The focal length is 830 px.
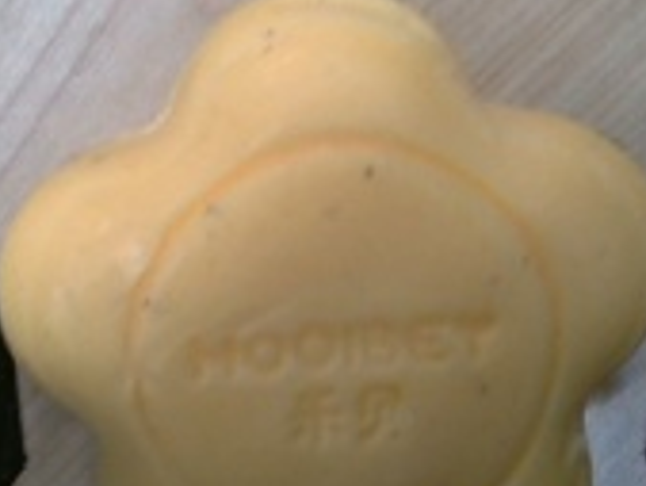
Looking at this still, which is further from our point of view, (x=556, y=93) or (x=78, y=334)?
(x=556, y=93)

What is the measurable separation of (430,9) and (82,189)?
0.177ft

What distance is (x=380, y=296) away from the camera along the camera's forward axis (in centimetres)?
6.5

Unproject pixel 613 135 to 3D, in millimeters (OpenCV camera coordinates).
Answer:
(36, -13, 108)

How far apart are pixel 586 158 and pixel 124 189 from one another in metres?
0.039

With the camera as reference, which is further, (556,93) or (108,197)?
(556,93)

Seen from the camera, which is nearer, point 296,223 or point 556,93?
point 296,223

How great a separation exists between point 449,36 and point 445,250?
0.153 ft

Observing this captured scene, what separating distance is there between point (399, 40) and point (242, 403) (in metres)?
0.031

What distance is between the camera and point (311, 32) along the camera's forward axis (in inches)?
2.64

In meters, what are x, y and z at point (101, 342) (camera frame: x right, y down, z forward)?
(-0.018, 0.008, 0.065)

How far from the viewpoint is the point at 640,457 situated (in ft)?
0.376

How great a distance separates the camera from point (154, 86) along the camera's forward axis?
0.334 feet

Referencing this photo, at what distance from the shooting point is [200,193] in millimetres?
64

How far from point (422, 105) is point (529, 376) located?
0.023 metres

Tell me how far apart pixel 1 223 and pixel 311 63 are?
0.055 m

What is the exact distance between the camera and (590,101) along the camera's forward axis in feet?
0.351

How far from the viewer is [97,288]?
0.065m

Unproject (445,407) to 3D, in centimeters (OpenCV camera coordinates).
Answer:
(1.0, 1.3, 6.7)

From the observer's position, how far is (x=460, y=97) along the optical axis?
70 millimetres

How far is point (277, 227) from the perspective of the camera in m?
0.064
